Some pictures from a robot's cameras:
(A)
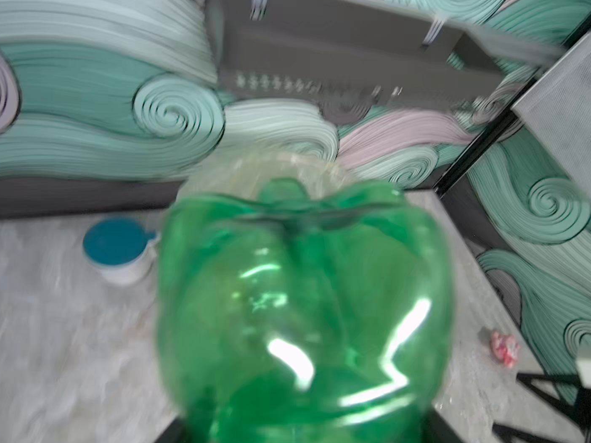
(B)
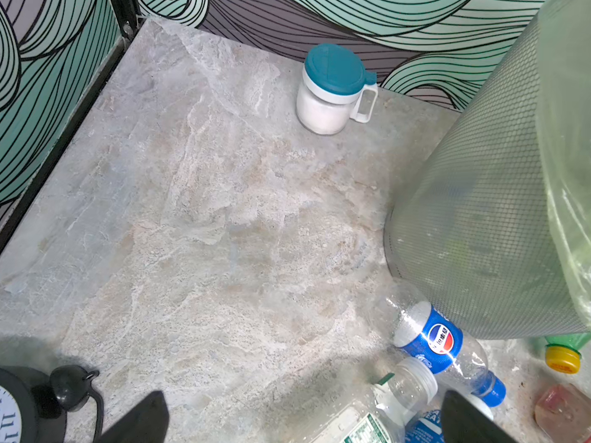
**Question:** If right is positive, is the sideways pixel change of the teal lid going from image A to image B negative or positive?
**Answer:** positive

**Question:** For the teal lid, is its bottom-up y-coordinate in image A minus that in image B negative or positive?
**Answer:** negative

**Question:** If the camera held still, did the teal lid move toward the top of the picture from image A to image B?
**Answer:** yes

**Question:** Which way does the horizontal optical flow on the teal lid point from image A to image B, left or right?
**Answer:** right

